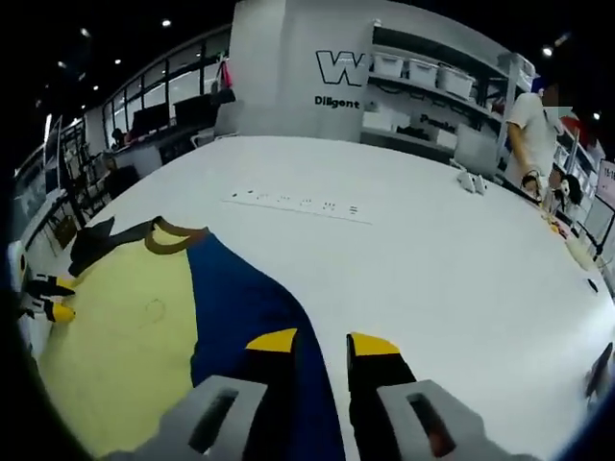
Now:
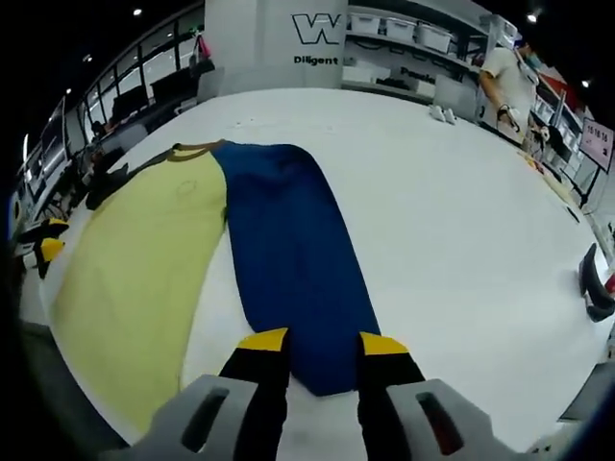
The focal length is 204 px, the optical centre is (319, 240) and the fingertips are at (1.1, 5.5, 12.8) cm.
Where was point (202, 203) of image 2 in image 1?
[169, 343]
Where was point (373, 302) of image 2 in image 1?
out of view
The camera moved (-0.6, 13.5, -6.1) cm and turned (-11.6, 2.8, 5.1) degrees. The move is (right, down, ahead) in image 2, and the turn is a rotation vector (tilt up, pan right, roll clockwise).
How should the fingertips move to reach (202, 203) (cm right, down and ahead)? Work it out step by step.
Same point in image 1: (169, 343)
Lens distortion: too large to triangulate
Depth ≈ 20.7 cm
Right of the camera ≈ -13.7 cm
Down from the camera ≈ -4.3 cm
Offset = (right, down, depth) − fingertips = (-13.7, -4.3, 20.7) − (1.1, 5.5, 12.8) = (-14.8, -9.8, 7.9) cm
Would closing now pinch that exact spot? no
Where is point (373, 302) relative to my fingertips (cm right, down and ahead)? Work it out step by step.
Same point in image 1: out of view, so can't triangulate
Depth ≈ 14.5 cm
Right of the camera ≈ 4.1 cm
Down from the camera ≈ 4.7 cm
Offset = (right, down, depth) − fingertips = (4.1, 4.7, 14.5) − (1.1, 5.5, 12.8) = (3.0, -0.8, 1.7) cm
Would closing now pinch that exact spot? no
